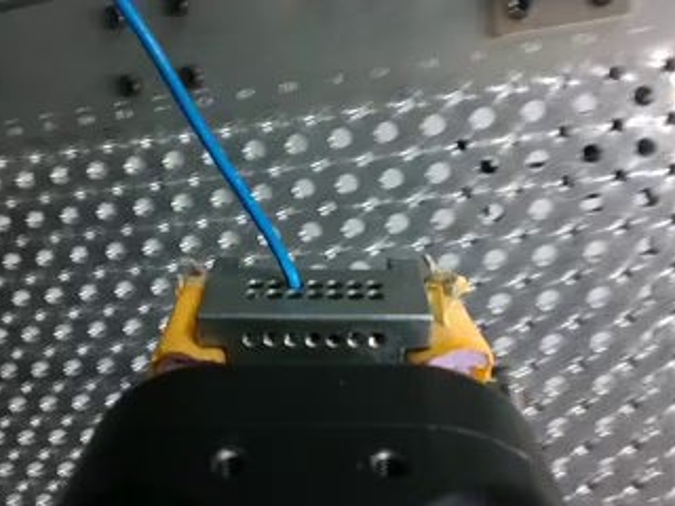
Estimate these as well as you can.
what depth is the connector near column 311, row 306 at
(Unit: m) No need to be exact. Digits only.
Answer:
0.12
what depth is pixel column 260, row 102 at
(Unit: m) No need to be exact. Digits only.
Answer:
0.28
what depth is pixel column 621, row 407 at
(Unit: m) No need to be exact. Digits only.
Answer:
0.28
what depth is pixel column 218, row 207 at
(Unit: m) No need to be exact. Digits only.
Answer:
0.30
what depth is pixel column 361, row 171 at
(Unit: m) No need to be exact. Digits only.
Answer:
0.28
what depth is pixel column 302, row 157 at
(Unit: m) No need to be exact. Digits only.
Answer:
0.28
